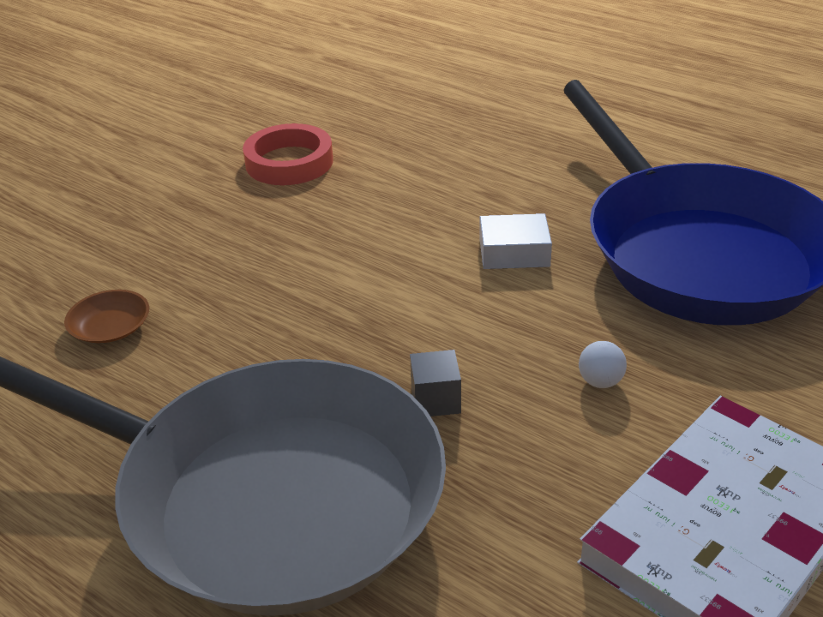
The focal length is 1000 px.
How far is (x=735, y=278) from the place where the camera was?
37.87 inches

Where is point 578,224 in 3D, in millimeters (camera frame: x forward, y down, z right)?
(1052, -88, 175)

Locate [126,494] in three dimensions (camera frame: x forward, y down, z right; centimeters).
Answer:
(72.6, 13.5, -20.6)

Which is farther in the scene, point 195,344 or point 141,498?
point 195,344

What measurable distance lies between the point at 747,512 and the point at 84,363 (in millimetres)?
574

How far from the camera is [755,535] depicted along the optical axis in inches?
27.31

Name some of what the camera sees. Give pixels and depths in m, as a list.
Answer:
- bowl [107, 315]: 0.950 m
- cube [436, 381]: 0.811 m

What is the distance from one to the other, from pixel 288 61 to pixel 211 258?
47.5cm

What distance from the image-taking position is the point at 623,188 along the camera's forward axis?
3.392ft

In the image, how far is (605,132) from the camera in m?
1.096

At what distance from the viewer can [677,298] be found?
889 millimetres

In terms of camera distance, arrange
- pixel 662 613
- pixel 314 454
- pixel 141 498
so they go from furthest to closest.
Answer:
pixel 314 454 → pixel 141 498 → pixel 662 613

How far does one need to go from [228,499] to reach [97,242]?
1.346ft

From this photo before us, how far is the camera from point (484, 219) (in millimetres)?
1013

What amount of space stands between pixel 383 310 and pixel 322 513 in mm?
252

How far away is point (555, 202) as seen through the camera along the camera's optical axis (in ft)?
3.567

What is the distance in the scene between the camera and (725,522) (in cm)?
70.3
